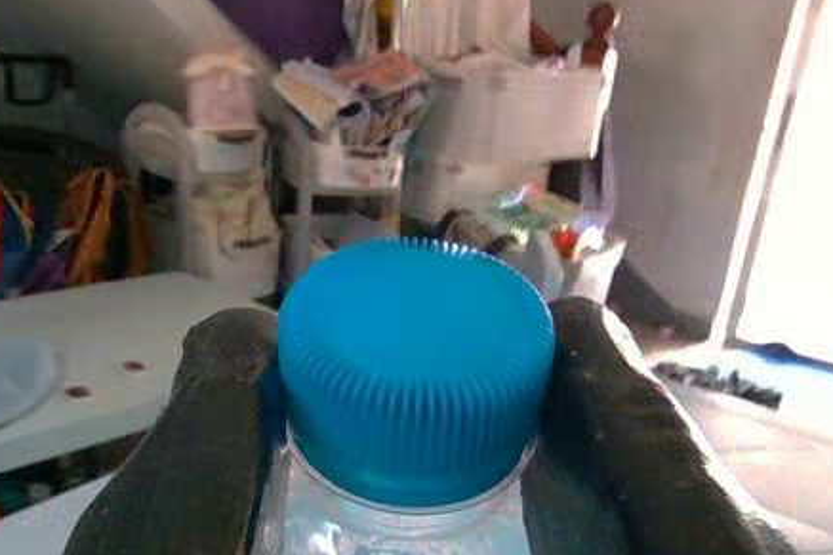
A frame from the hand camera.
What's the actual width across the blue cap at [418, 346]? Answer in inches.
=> 1.1 inches, roughly.
